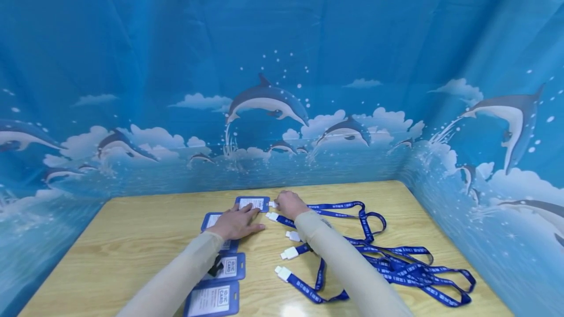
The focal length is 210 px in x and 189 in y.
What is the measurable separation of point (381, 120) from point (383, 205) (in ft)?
1.002

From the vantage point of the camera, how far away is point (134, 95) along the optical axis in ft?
1.452

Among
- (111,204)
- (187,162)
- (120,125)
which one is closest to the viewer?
(120,125)

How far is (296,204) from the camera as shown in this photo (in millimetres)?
538

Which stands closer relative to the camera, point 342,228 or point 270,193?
point 342,228

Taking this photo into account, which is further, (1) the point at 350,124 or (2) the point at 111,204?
(2) the point at 111,204

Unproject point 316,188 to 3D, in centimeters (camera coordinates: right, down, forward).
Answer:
(11.8, 11.4, 72.8)

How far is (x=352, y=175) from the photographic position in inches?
28.20

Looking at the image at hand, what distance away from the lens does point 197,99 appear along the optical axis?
450 millimetres

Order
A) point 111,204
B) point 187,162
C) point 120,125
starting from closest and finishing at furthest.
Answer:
point 120,125, point 187,162, point 111,204

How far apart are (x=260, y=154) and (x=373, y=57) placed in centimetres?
36.9

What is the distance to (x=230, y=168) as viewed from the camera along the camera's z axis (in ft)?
2.065

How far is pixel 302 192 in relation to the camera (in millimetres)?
711

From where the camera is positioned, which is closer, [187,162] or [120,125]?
[120,125]

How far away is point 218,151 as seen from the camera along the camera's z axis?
1.866 ft

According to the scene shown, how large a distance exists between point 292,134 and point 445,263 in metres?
0.515

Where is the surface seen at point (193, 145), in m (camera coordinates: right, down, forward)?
(-0.229, -0.039, 0.539)

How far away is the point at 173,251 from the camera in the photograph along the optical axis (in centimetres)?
53.9

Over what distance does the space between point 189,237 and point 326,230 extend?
381 millimetres

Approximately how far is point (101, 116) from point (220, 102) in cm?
28.9

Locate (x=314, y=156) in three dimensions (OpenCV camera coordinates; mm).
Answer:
(95, -7, 617)

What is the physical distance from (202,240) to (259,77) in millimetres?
391

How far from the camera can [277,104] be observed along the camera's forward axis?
48.4 centimetres
